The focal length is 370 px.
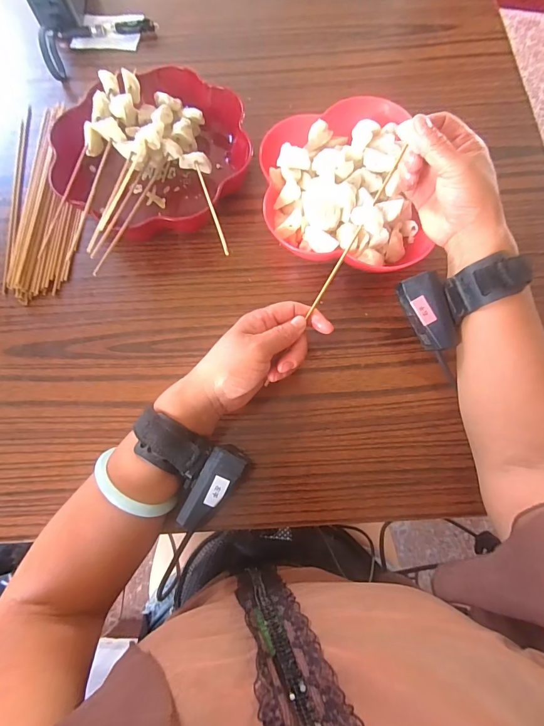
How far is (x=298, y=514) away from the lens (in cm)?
32.8

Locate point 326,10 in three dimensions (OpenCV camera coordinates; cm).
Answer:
(7.4, -47.9, 50.8)

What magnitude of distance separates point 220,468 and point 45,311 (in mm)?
253

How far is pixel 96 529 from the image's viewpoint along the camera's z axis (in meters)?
0.271

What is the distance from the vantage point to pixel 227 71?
482mm

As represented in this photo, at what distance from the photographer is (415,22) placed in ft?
1.624

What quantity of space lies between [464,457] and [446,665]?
0.637 feet

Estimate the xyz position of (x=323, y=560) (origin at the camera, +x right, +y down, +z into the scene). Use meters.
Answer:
(0.057, 0.220, 0.416)

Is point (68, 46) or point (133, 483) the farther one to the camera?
point (68, 46)

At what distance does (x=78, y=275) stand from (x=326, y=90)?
0.377 meters

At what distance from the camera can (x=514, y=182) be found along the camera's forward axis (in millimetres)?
429

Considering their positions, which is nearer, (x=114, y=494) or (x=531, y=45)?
(x=114, y=494)

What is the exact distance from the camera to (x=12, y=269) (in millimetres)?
392

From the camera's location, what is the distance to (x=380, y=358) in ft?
1.190

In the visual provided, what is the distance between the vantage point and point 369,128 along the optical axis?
39.9cm

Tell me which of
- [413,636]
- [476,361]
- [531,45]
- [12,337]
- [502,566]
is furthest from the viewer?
[531,45]

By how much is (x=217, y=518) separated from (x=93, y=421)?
0.484ft

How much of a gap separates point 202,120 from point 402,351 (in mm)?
339

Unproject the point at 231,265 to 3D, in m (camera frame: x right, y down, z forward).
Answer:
(-0.043, -0.103, 0.396)

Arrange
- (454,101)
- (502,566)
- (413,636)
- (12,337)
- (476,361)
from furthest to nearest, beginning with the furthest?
(454,101)
(12,337)
(476,361)
(502,566)
(413,636)

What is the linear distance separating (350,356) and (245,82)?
381 millimetres

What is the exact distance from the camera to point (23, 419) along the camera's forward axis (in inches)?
13.98

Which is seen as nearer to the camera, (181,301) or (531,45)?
(181,301)
